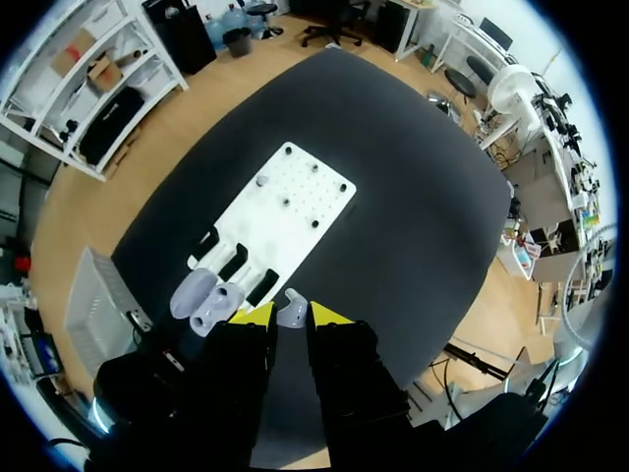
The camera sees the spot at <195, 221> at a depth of 14.1 in.
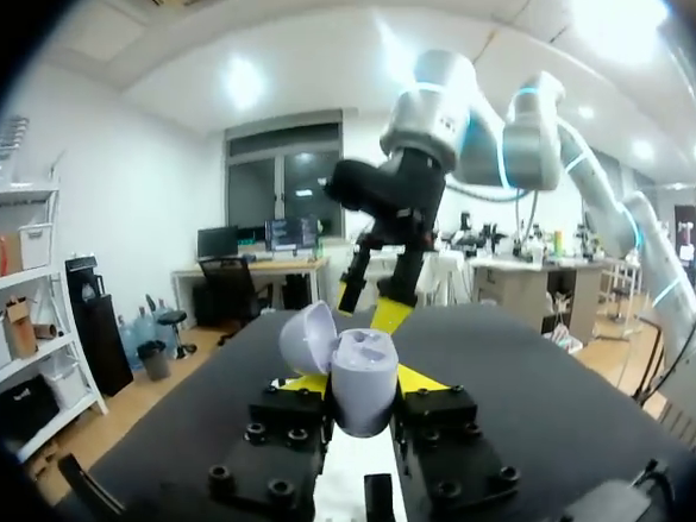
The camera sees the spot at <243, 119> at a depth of 102.9 in.
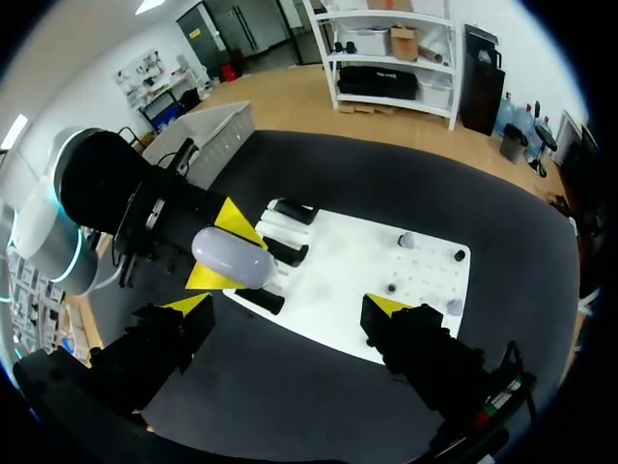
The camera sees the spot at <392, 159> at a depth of 11.9 in.
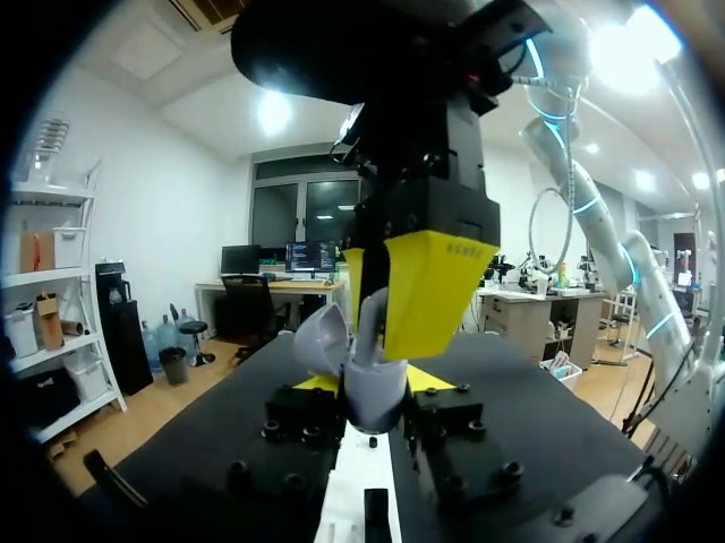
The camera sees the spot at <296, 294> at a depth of 93.1 in.
